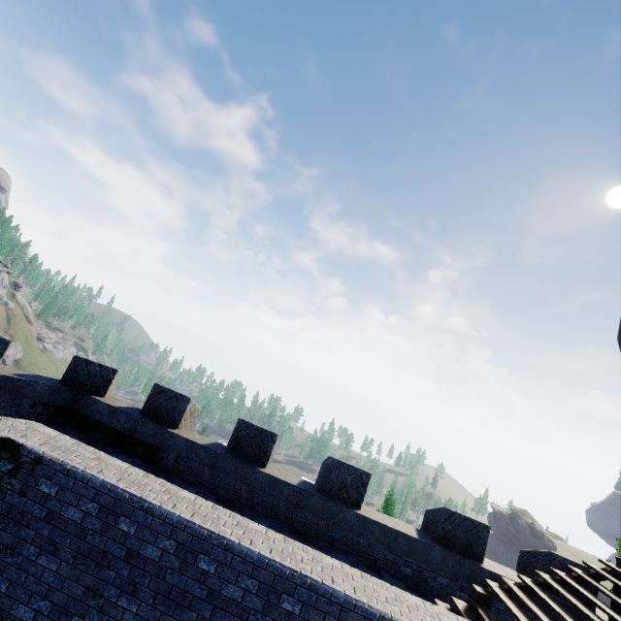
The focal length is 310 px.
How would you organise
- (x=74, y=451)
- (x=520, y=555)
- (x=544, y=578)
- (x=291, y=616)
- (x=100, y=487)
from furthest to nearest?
(x=520, y=555) > (x=544, y=578) > (x=74, y=451) > (x=100, y=487) > (x=291, y=616)

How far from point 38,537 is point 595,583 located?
35.4 feet

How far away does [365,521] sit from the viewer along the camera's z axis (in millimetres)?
8625

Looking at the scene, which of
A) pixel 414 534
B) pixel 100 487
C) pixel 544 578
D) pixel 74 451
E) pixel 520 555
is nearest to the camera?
pixel 100 487

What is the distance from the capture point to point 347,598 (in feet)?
16.0

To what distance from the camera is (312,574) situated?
5.07 meters

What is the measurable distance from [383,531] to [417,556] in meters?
1.06

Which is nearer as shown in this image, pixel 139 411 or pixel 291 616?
pixel 291 616

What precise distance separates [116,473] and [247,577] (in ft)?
9.91

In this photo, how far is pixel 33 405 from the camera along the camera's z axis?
29.7ft

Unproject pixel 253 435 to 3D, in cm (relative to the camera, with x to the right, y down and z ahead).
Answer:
(-175, 383, 955)

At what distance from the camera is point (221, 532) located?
17.2ft

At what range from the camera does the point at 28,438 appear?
5.81m

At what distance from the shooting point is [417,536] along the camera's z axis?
8.72m

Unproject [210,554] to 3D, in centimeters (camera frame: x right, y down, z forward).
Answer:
(-164, 398, 507)

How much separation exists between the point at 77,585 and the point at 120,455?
14.1ft

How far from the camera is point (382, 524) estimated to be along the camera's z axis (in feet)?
28.2

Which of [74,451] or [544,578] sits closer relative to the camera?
[74,451]

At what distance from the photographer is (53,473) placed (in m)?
5.44

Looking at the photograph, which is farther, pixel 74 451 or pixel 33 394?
pixel 33 394

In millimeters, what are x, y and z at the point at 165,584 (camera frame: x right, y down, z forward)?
(-2330, 4404, 4988)

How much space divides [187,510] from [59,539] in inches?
81.1

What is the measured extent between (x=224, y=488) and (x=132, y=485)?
395cm
